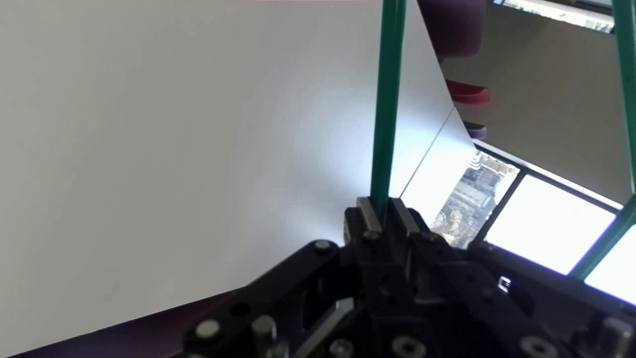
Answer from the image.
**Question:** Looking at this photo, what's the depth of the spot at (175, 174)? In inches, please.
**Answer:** Looks like 18.5 inches.

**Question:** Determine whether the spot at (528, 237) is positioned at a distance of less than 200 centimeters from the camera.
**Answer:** no

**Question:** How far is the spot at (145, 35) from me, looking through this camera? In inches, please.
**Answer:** Somewhere near 13.6 inches.

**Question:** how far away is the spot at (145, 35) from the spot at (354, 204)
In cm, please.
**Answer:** That's roughly 86.7 centimeters.

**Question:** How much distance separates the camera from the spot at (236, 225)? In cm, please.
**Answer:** The camera is 65.0 centimeters from the spot at (236, 225).

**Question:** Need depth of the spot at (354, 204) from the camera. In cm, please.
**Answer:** It's about 112.3 centimeters away.

